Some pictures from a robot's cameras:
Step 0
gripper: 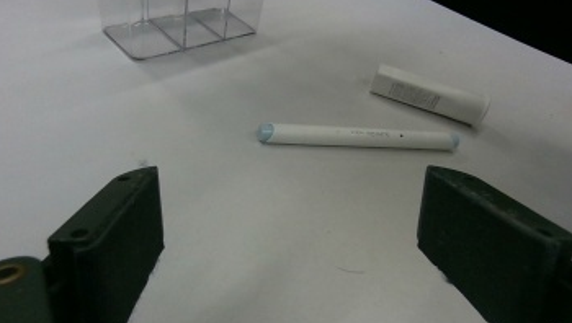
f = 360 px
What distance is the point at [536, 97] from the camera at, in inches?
The camera is 14.6 inches from the point at [536, 97].
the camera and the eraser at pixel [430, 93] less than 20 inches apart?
yes
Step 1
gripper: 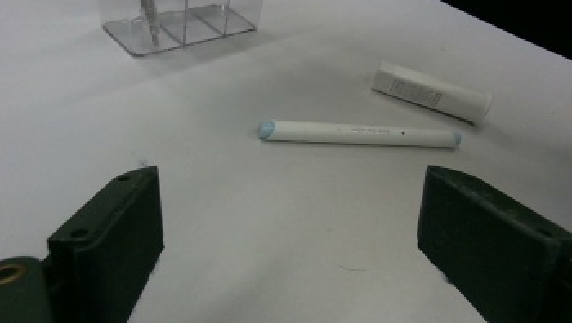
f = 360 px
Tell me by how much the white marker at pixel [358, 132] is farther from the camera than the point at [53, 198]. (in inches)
The white marker at pixel [358, 132] is farther by 3.1 inches.
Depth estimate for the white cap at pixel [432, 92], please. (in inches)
Estimated at 11.3 inches.
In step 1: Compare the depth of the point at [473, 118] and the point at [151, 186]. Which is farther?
The point at [473, 118] is further.
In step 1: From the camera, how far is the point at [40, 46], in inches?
9.5 inches from the camera.
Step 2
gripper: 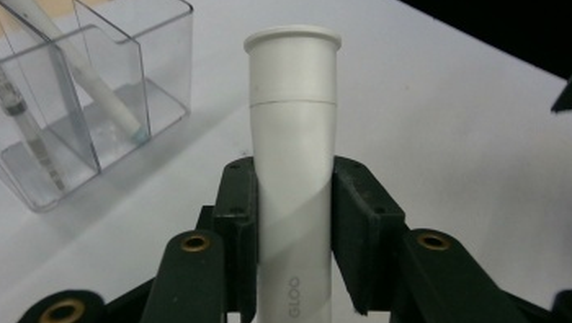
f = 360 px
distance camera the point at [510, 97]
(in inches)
Somewhere near 14.6 inches.
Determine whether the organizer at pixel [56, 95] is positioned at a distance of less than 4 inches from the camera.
no
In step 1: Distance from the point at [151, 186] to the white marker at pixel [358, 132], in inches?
Looks like 6.9 inches.
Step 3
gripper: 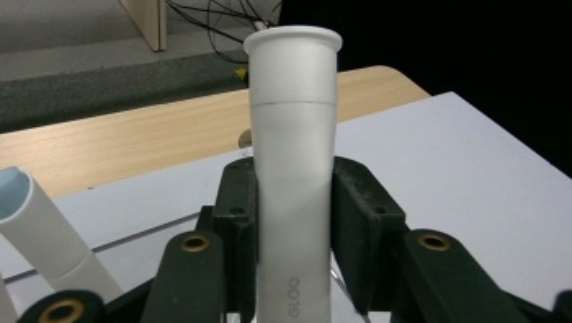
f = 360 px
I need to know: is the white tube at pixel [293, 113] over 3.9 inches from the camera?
no
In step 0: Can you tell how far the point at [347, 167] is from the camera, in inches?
It's 9.1 inches away.
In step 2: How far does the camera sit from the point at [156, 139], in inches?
Somewhere near 9.9 inches.
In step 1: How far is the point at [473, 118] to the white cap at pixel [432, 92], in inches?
The distance is about 1.5 inches.
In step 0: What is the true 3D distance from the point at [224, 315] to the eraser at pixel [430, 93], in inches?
approx 9.1 inches
